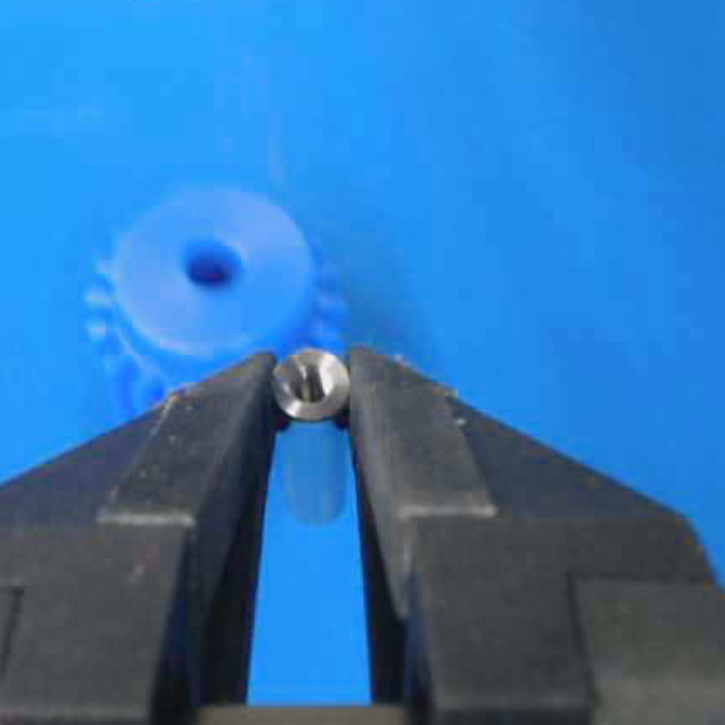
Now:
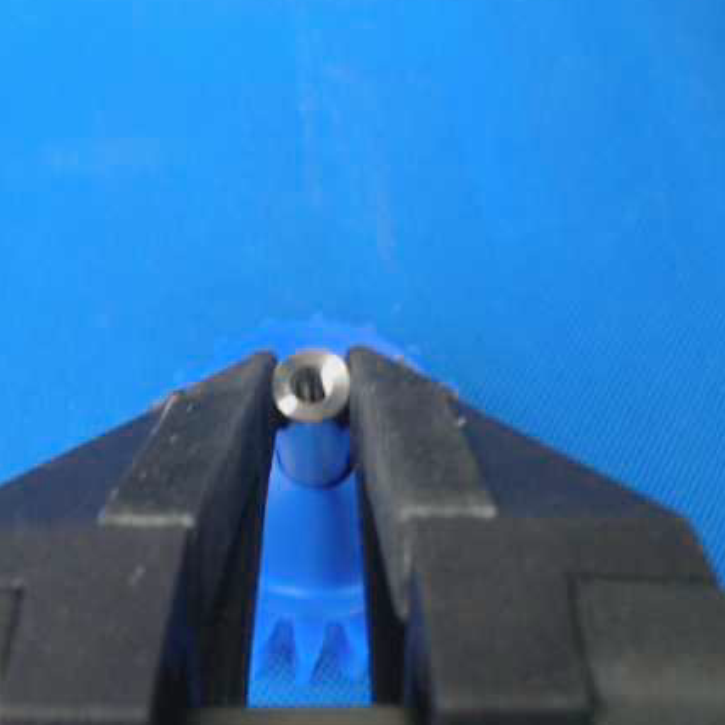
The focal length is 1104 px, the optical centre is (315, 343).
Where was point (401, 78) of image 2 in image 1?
[289, 69]
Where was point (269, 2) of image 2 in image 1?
[190, 19]
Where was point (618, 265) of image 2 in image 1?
[450, 191]
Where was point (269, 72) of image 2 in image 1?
[189, 66]
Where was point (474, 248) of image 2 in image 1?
[343, 182]
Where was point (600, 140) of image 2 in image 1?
[438, 107]
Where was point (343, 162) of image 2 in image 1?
[245, 126]
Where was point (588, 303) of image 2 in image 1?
[427, 216]
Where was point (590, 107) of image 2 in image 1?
[431, 86]
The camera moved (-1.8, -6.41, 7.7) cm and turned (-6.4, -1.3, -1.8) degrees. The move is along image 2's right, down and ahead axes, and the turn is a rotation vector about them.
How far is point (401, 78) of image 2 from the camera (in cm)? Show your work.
In image 1: (289, 69)
Lens distortion: small
Without the rotation = (289, 69) rotated by (6.4, 1.3, 1.8) degrees = (325, -66)
Disparity in y = -66 - 78 = -144 px
Pixels from centre = -66 - 343 = -409 px
Depth = (focal length · move down - pixels from centre · move ahead) / disparity = (1104 · (-6.41) - (-409) · 7.7) / (-144) = (-7076.64 - (-3149.3)) / (-144) = -3927.34 / (-144) = 27.3 cm
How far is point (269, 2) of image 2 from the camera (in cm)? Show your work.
In image 1: (190, 19)
Lens distortion: small
Without the rotation = (190, 19) rotated by (6.4, 1.3, 1.8) degrees = (223, -123)
Disparity in y = -123 - 2 = -125 px
Pixels from centre = -123 - 343 = -466 px
Depth = (focal length · move down - pixels from centre · move ahead) / disparity = (1104 · (-6.41) - (-466) · 7.7) / (-125) = (-7076.64 - (-3588.2)) / (-125) = -3488.44 / (-125) = 27.9 cm
